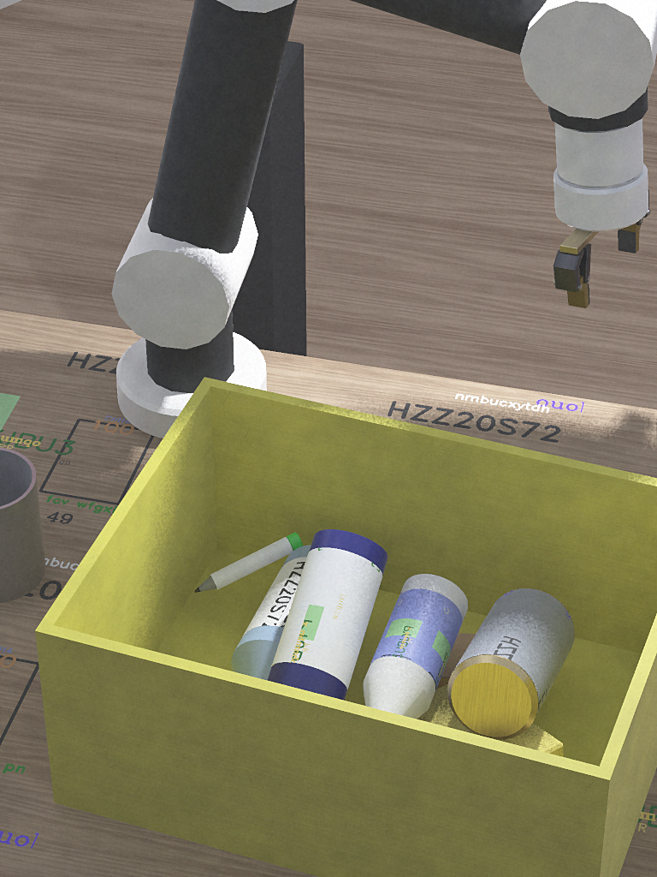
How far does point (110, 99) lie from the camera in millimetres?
4186

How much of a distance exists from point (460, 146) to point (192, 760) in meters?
2.559

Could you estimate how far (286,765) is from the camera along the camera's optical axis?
1.598 m

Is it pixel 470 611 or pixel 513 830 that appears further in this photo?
pixel 470 611

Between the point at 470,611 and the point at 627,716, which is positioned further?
the point at 470,611

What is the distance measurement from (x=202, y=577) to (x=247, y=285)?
1.196 metres

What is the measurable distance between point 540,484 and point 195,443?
265 mm

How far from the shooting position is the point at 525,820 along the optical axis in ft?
5.080

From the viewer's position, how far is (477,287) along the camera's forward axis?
12.267 feet

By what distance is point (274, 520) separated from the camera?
1878 mm

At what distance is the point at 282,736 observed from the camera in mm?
1582

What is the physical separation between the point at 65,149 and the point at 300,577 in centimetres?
244.3

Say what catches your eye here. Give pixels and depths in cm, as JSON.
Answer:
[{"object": "marker", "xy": [251, 563], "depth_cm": 182.7}]

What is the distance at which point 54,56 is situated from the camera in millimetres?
4303

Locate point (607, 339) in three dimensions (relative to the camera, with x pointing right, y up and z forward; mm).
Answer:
(427, 151, 3631)

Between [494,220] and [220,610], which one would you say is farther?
[494,220]

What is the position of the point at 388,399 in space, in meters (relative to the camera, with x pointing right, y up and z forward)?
(0.053, 0.034, 2.079)

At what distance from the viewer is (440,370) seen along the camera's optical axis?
3.571m
